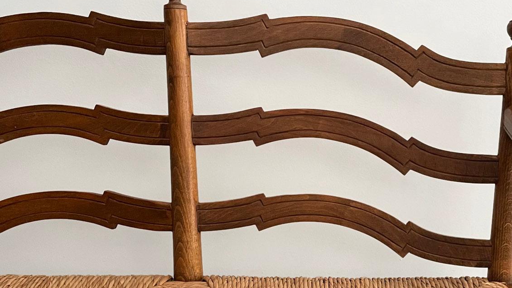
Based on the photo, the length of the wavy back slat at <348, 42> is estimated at 0.42 metres.
